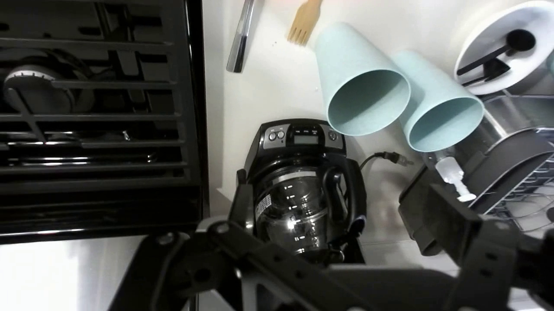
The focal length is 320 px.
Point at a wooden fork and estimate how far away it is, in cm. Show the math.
Pixel: (306, 16)
Endpoints: (295, 16), (315, 24)
Span in the image = √((315 - 295)² + (24 - 16)²) = 22 px
Real span ≈ 2.6 cm
Distance = focal length × real span / span in the image = 320 × 2.6 / 22 = 37.8 cm
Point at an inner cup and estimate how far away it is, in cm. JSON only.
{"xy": [368, 103], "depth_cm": 38.1}
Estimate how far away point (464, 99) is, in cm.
38.5
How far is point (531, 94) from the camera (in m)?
0.523
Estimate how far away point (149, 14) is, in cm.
34.9
